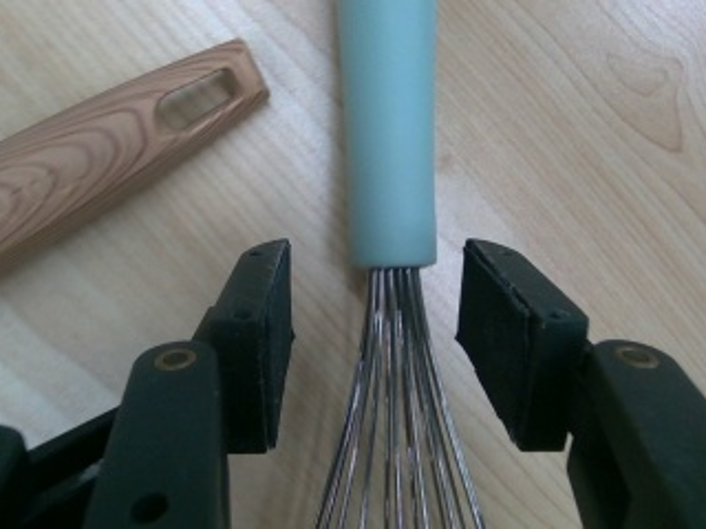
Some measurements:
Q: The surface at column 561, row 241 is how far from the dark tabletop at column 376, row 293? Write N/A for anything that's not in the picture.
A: N/A
